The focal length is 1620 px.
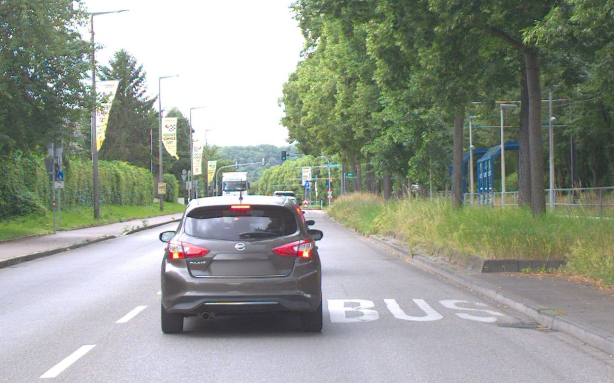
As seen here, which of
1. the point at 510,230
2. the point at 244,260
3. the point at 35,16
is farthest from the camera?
the point at 35,16

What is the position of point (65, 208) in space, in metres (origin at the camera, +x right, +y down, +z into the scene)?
(-10.98, 0.79, 73.62)

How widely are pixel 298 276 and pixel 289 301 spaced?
0.90 feet

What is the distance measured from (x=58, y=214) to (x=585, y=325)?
185 ft

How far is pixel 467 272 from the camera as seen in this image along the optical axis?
2980 cm

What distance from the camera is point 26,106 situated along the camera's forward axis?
57.7m

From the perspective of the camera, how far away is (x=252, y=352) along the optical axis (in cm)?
1564

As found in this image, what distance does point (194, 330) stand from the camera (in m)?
17.9

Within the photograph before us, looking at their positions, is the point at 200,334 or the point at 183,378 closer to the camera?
the point at 183,378

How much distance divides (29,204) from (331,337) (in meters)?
56.8

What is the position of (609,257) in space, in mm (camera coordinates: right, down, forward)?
(4849, 1051, 26032)

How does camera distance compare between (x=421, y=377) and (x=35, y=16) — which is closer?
(x=421, y=377)

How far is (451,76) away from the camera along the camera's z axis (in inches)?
1621

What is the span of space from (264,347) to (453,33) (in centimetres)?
2070

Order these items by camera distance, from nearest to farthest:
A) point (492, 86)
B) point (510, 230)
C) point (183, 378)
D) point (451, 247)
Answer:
point (183, 378), point (510, 230), point (451, 247), point (492, 86)

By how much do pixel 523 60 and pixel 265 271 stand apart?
24736 millimetres

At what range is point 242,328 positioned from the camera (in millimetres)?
18346

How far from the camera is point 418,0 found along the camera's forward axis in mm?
32387

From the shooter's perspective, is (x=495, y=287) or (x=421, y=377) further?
(x=495, y=287)

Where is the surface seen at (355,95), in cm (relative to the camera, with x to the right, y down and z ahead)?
(223, -441, 7511)

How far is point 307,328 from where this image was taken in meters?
18.3

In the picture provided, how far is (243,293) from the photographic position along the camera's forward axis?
1671 centimetres

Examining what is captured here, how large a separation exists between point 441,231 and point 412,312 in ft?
61.2
